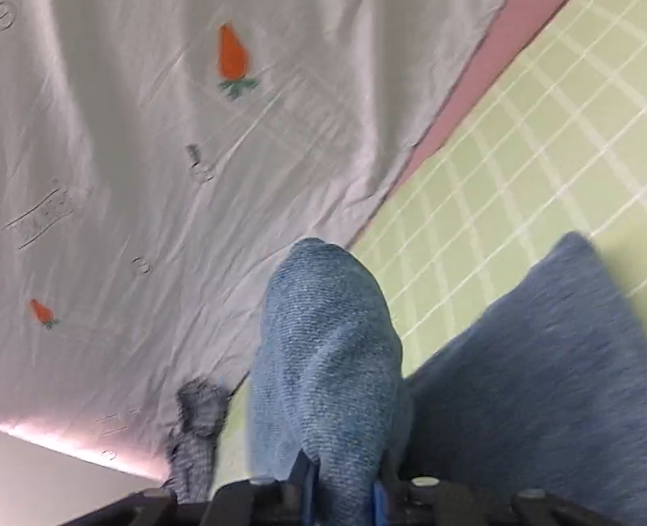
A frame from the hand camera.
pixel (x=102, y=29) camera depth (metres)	0.375
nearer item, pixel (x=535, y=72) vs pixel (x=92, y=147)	pixel (x=535, y=72)
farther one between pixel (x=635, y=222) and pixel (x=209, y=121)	pixel (x=209, y=121)
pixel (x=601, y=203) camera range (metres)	0.244
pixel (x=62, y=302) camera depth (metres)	0.618
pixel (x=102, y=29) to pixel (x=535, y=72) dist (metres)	0.372
